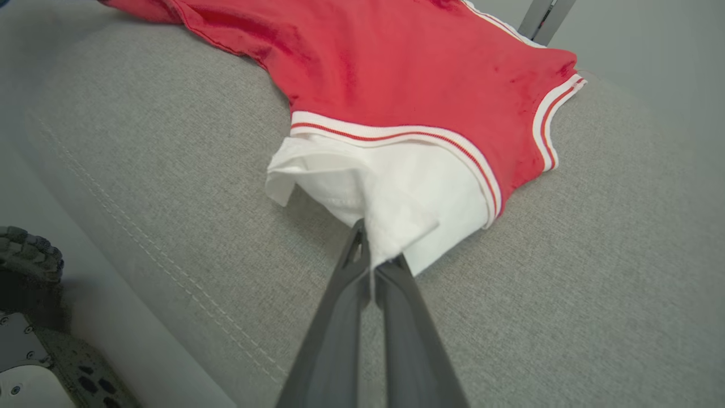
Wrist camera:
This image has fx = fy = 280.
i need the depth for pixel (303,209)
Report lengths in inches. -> about 6.4 inches
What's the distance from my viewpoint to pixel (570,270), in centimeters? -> about 15.7 centimeters
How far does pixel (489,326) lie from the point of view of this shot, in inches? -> about 5.5 inches
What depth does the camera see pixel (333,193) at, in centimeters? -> about 11.0 centimeters
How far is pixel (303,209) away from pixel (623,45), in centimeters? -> about 68.3 centimeters
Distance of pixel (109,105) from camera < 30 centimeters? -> yes
